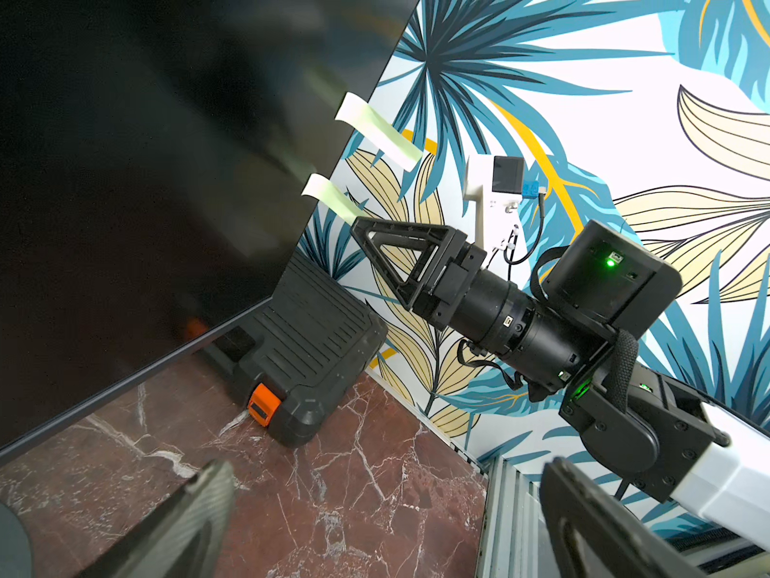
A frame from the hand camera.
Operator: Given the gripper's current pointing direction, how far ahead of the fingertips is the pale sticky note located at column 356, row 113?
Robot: roughly 20.3 cm
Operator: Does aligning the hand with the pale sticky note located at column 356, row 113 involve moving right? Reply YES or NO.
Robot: NO
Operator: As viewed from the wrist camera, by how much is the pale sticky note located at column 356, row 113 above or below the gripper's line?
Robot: up: 8.8 cm
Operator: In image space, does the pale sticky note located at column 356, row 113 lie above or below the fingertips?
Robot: above
